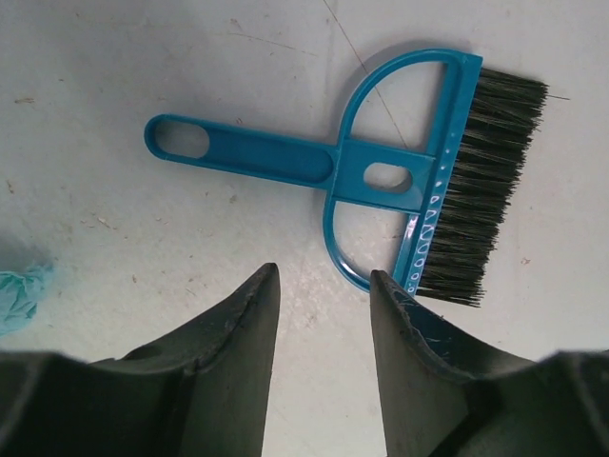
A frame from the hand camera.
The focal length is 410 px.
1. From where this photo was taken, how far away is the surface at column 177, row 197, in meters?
0.180 m
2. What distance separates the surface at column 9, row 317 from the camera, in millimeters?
176 mm
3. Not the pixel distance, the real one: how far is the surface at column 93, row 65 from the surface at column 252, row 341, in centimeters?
13.1 cm
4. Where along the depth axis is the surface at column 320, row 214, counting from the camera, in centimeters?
18.2 cm
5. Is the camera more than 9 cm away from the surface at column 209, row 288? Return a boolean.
true
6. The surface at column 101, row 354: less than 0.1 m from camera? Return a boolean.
false
